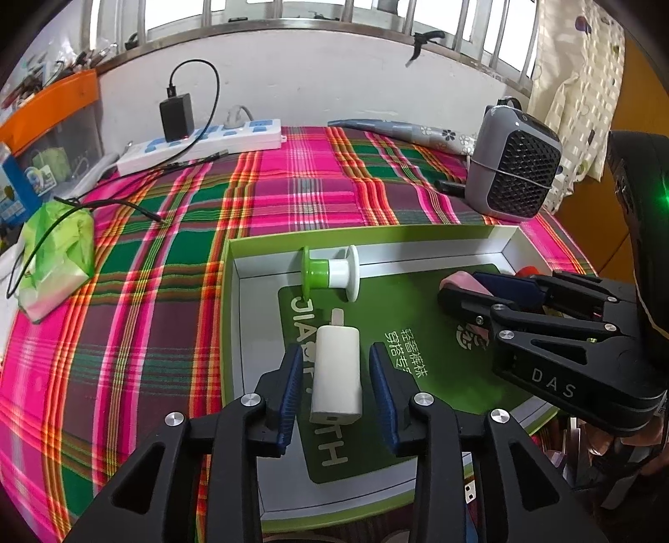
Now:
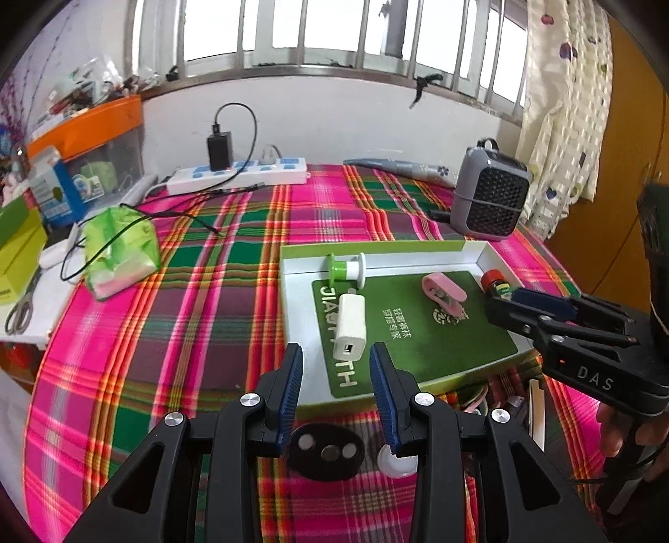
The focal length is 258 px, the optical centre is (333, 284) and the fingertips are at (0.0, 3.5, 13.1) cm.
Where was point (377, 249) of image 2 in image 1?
[375, 237]
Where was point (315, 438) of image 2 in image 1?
out of view
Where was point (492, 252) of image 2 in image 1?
[525, 241]
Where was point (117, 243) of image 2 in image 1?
[44, 249]
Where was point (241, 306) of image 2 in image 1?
[177, 333]
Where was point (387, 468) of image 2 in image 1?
out of view
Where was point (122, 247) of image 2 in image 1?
[50, 253]
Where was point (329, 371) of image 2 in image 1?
[305, 447]
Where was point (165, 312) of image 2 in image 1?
[94, 340]
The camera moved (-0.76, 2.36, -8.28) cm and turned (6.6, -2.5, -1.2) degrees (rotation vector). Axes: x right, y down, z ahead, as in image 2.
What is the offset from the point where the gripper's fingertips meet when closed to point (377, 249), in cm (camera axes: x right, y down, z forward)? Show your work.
Same point in image 1: (375, 237)
Lens distortion: small
With the camera's turn undone = (375, 237) rotated by (-6.6, 2.5, 1.2) degrees = (387, 268)
Parallax in y = 268 - 249 = 19 px
Pixels from centre = 268 - 284 = -16 px
Depth = (focal length * move down - pixels from centre * move ahead) / parallax = (258 * 2.36 - (-16) * (-8.28)) / 19 = (608.88 - 132.48) / 19 = 476.4 / 19 = 25.1 cm
Right of the camera ~ 4.4 cm
Down from the camera ~ -3.5 cm
Offset = (right, down, depth) - fingertips = (4.4, -3.5, 25.1) - (0.0, 3.5, 13.1) = (4.4, -7.0, 12.0) cm
If I closed now, would that point be between the fingertips? no
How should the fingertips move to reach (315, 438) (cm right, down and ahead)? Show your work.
Same point in image 1: out of view, so can't triangulate
Estimated depth ~ 12.8 cm
Right of the camera ~ -1.0 cm
Down from the camera ~ 8.8 cm
Offset = (right, down, depth) - fingertips = (-1.0, 8.8, 12.8) - (0.0, 3.5, 13.1) = (-1.0, 5.3, -0.3) cm
If I closed now, would that point be between the fingertips? no
